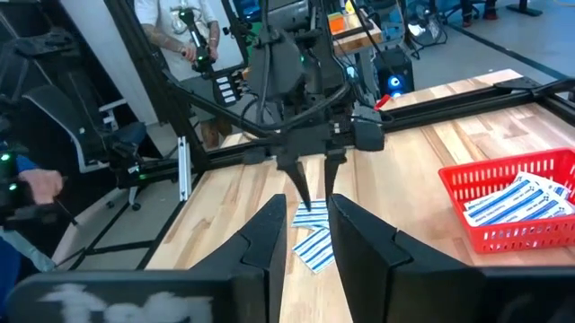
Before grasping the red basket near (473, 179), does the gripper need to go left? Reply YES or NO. NO.
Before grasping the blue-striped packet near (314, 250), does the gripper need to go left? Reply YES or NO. NO.
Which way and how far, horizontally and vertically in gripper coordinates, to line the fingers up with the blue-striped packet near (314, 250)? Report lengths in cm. 3.3 centimeters to the right, 21.6 centimeters down.
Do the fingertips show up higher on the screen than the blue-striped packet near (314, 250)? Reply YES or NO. YES.
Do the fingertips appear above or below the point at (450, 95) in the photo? Below.
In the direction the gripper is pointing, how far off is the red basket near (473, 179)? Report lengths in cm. 26.2 centimeters.
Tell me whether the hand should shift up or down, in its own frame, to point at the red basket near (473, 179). Down.
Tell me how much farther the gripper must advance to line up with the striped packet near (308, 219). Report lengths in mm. 322 millimeters.
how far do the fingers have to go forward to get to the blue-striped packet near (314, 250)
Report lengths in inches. 10.0 inches.
